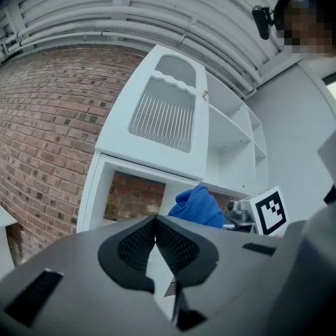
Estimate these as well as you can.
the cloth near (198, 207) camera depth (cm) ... 13.4
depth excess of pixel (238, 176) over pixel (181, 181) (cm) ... 27.2
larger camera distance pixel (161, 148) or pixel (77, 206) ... pixel (77, 206)
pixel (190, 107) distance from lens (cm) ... 32.0
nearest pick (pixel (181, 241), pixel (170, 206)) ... pixel (181, 241)
